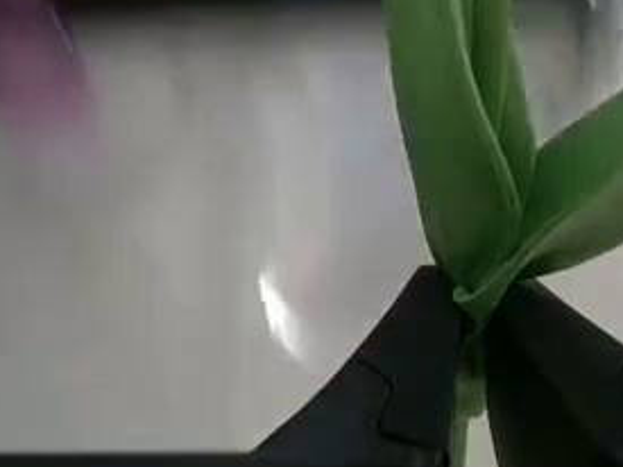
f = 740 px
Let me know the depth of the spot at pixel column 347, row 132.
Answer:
around 0.477 m
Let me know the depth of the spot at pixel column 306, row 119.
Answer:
around 0.488 m
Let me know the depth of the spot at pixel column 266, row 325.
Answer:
around 0.385 m
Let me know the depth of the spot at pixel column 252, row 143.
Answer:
around 0.476 m
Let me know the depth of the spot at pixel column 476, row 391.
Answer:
around 0.098 m
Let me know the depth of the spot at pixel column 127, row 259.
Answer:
around 0.420 m
